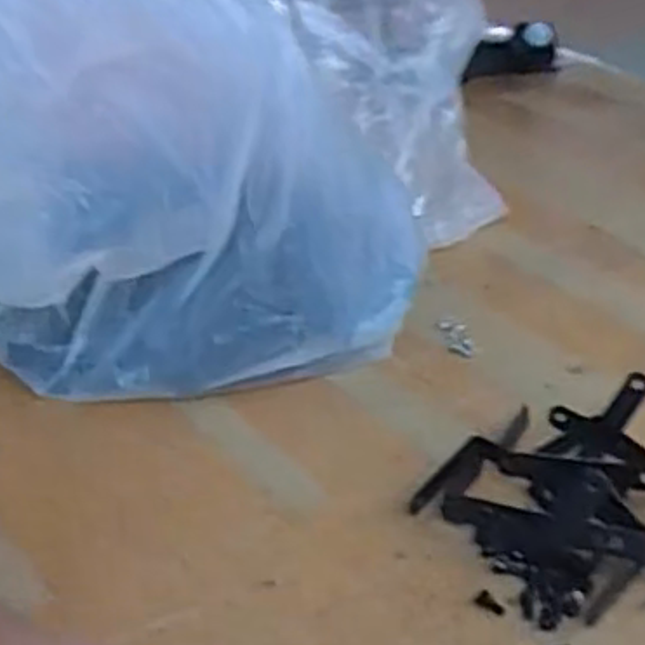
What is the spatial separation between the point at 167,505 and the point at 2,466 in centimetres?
8.8

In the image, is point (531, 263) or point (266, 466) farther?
point (531, 263)

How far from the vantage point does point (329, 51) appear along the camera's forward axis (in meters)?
0.636

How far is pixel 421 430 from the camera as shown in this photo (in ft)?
1.691

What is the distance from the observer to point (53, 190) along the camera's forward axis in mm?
420

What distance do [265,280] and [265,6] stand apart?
12.4 cm

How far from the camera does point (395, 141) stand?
0.685 meters

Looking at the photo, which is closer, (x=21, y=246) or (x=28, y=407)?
(x=21, y=246)

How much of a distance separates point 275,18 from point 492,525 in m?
0.229

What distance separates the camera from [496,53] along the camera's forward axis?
3.475 ft

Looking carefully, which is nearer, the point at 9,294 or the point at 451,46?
the point at 9,294

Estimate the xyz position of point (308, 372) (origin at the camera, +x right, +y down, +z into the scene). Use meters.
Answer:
(-0.007, 0.027, 0.541)

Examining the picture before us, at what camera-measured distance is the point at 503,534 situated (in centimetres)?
42.8

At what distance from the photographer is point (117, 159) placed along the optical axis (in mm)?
425

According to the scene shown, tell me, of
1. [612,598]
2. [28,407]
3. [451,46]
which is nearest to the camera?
[612,598]

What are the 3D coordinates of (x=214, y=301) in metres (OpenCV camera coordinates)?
(-0.051, -0.009, 0.497)

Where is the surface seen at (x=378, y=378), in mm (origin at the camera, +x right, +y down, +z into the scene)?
(31, 31, 555)

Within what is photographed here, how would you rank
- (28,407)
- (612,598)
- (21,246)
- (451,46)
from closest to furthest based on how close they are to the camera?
1. (612,598)
2. (21,246)
3. (28,407)
4. (451,46)

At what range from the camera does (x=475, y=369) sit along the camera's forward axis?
56.6cm

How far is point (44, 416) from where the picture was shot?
52.0cm

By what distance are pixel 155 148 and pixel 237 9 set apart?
64 mm

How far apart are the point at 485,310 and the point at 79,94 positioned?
0.308 m

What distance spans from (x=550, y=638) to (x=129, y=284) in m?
0.255
